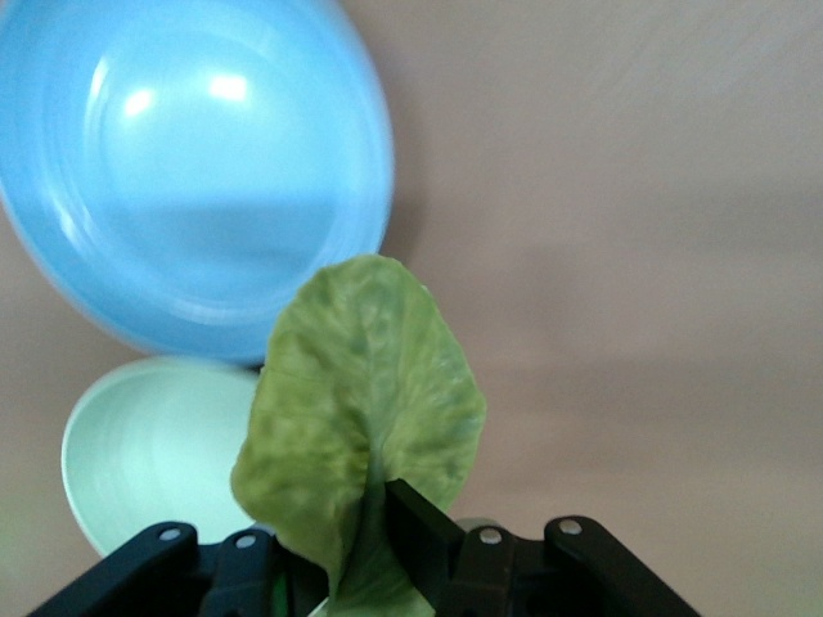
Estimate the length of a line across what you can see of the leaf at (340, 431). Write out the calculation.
Real size ≈ 6.4 cm
Edge pixels: (252, 407), (470, 466)
Size in the image = sqrt((470 - 252)^2 + (466 - 407)^2) = 226 px
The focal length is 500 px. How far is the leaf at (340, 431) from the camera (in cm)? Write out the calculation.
Depth = focal length * real size / size in the image = 500 * 6.4 / 226 = 14.2 cm
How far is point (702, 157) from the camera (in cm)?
22.5
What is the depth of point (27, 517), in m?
0.370
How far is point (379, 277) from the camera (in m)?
0.139
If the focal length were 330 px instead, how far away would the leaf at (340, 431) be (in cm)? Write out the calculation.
Depth = focal length * real size / size in the image = 330 * 6.4 / 226 = 9.3 cm
